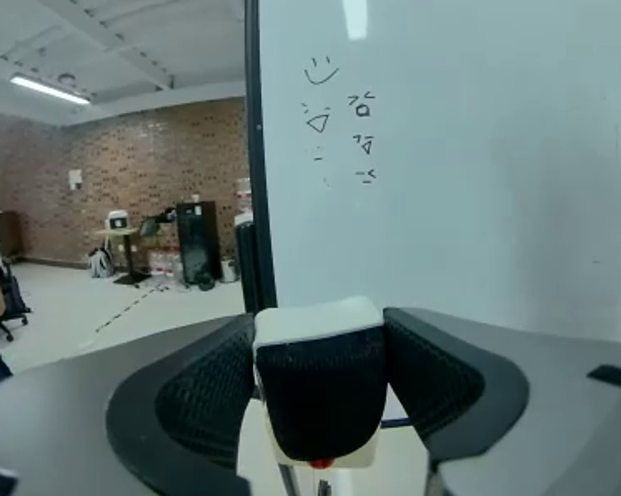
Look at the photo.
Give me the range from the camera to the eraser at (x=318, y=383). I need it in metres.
0.100m

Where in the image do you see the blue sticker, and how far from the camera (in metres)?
I can't answer that: there isn't a blue sticker in the photo.

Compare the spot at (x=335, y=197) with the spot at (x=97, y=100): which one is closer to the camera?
the spot at (x=335, y=197)

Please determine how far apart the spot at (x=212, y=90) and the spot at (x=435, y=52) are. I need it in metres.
3.694m

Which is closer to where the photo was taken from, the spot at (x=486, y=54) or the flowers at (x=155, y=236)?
I can't spot any flowers.

